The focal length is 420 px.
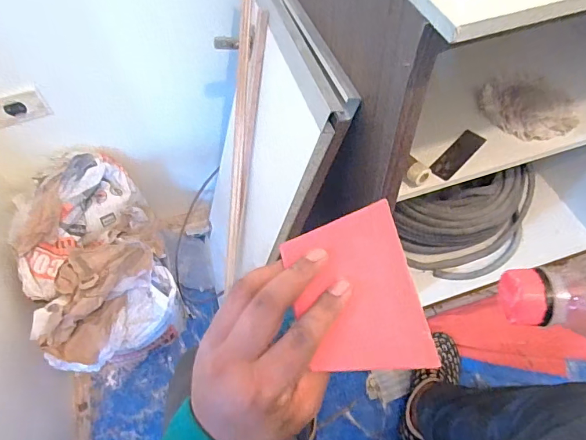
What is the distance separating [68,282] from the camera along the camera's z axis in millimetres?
889

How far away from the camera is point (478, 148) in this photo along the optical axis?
78.4 centimetres

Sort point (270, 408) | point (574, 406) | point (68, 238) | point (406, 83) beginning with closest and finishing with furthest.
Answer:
point (270, 408) < point (406, 83) < point (574, 406) < point (68, 238)

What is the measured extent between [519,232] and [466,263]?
0.17m

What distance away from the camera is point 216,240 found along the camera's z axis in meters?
1.14

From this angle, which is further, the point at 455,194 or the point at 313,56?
the point at 455,194

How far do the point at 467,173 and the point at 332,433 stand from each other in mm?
631

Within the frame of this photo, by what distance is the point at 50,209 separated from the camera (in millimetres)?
903

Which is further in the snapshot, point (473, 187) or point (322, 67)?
point (473, 187)

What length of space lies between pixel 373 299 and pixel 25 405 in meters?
0.83

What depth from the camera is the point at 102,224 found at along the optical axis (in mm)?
992

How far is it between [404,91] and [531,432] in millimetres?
462

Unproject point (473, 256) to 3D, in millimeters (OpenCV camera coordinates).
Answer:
(450, 92, 1059)

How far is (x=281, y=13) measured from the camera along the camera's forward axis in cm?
64.9

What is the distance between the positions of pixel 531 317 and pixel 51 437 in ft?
3.15

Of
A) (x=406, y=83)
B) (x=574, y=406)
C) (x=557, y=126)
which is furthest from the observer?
(x=557, y=126)

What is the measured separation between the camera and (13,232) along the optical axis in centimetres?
88.6

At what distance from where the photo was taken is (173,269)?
43.39 inches

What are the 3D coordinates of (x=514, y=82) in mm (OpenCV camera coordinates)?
(456, -283, 873)

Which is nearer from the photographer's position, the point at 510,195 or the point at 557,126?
the point at 557,126

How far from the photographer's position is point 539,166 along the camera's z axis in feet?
3.83

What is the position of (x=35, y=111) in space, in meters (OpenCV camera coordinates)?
(-0.531, -0.223, 0.873)

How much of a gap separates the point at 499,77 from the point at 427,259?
1.443ft
